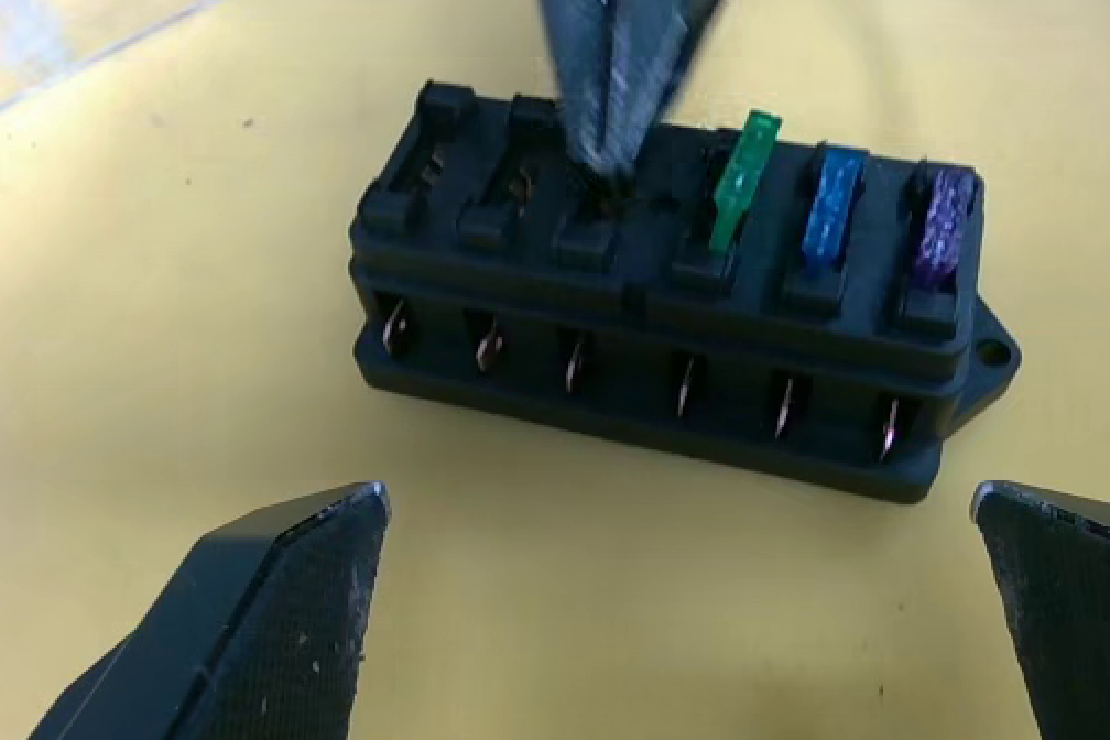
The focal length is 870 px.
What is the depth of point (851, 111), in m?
0.184
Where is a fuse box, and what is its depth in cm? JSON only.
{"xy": [672, 322], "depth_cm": 12.9}
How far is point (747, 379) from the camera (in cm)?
13.4
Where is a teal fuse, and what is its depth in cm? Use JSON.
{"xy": [745, 183], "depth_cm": 12.8}
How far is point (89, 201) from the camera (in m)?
0.182
